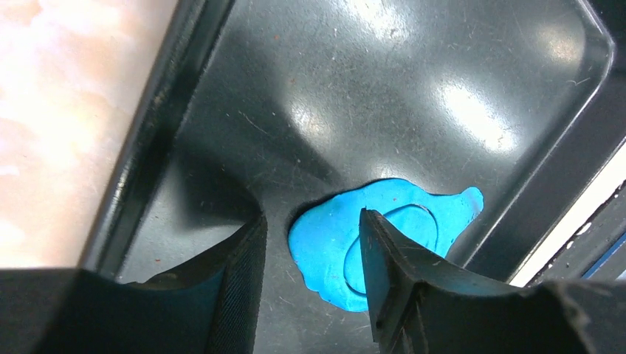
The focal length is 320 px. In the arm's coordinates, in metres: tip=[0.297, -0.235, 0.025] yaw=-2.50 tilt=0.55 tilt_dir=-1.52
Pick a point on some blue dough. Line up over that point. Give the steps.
Blue dough: at (431, 217)
Spot straight below the gripper: (311, 208)
Gap right in the image ≈ 0.075 m
Gap up in the image ≈ -0.021 m
Image right, in the arm's axes = (cos(yaw), sin(yaw)) = (cos(-2.50), sin(-2.50)) = (-0.801, -0.598)
Image up, in the arm's axes = (-sin(yaw), cos(yaw)) = (0.598, -0.801)
Move = gap right · image right + gap up · image up = 0.075 · (-0.801, -0.598) + (-0.021) · (0.598, -0.801) = (-0.073, -0.028) m
Target = tip + move = (0.297, -0.235) + (-0.073, -0.028) = (0.224, -0.263) m
Distance to move = √((-0.073)² + (-0.028)²) = 0.078 m
Lined up to begin with (within 0.02 m)? 0.078 ≥ 0.02, so no
